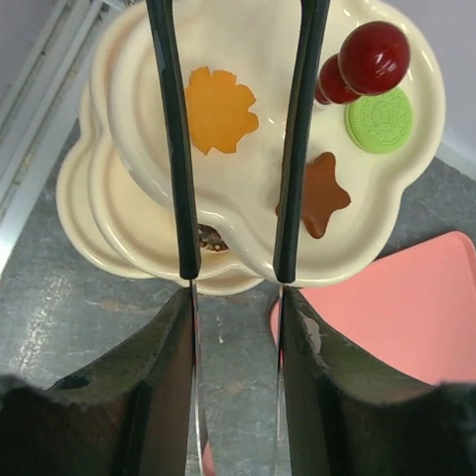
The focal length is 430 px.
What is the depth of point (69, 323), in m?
0.429
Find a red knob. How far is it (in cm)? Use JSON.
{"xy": [374, 57], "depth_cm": 17.1}
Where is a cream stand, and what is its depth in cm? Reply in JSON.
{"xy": [232, 188], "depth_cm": 22.9}
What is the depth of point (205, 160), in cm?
22.3
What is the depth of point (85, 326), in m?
0.433
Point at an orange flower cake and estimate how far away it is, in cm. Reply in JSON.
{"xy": [218, 109], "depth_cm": 21.9}
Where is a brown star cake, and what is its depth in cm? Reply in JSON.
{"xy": [320, 194], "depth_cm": 24.8}
